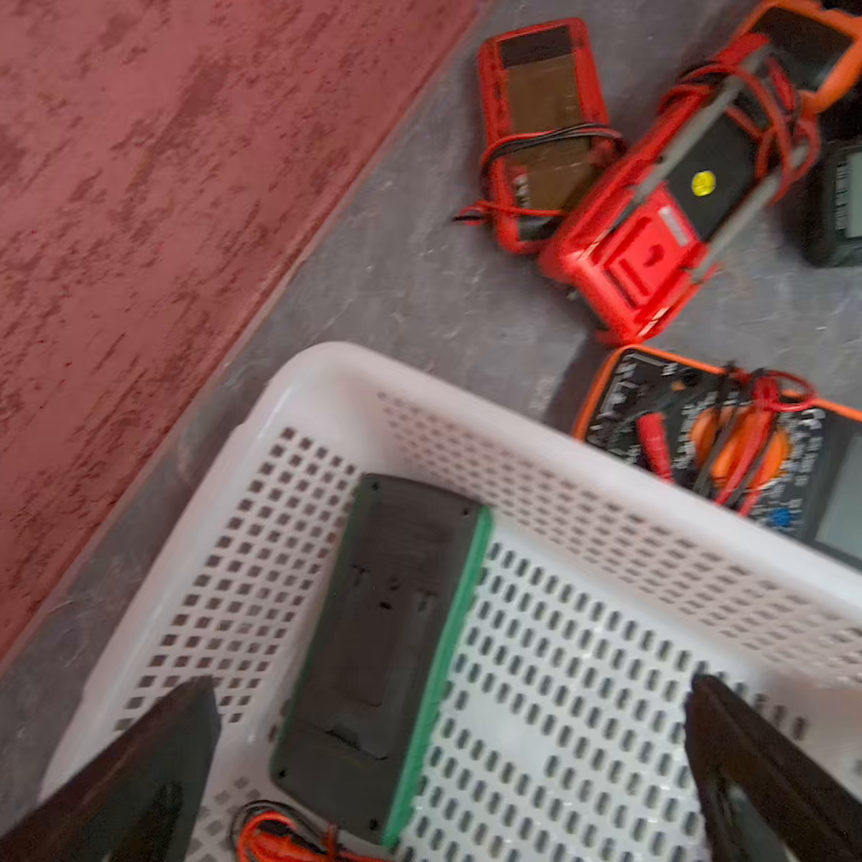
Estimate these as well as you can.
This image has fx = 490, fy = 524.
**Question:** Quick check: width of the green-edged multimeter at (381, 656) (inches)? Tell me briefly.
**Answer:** Roughly 3.0 inches.

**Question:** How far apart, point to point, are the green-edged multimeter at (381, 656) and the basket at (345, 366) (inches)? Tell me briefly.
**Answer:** Best guess: 5.8 inches.

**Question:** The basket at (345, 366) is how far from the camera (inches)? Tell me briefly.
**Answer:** 9.8 inches from the camera.

